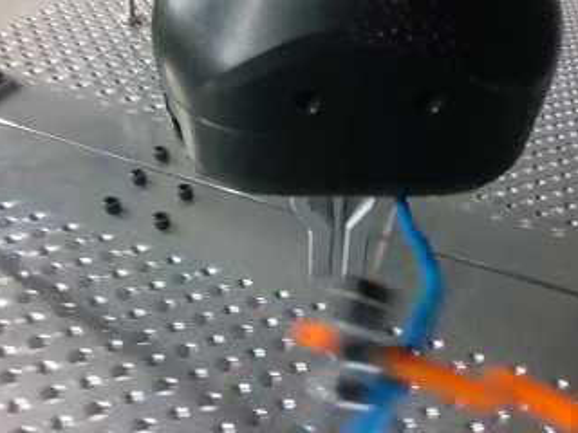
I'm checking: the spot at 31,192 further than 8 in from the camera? Yes
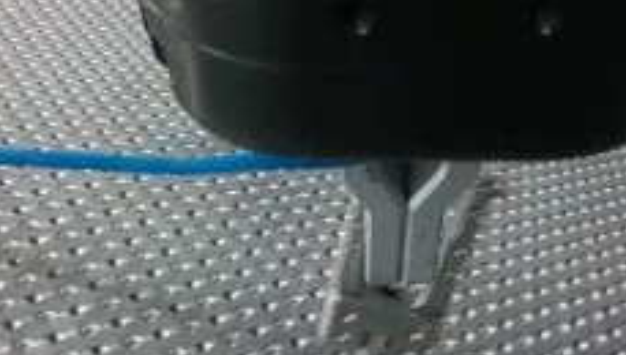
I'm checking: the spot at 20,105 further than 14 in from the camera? Yes
